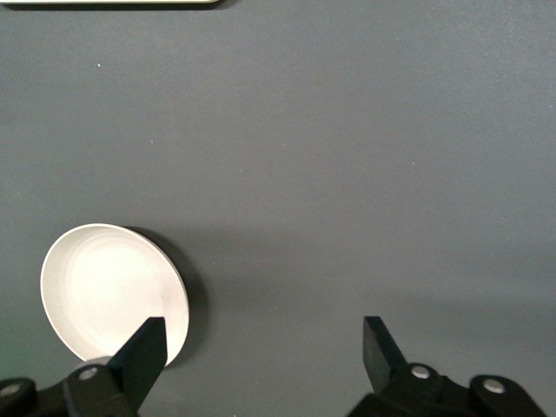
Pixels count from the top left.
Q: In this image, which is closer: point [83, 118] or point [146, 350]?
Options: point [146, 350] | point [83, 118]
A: point [146, 350]
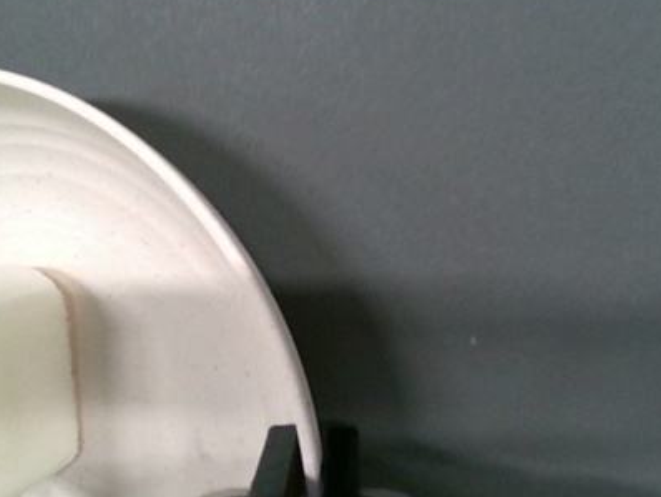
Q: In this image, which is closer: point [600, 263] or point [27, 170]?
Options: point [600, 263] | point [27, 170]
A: point [600, 263]
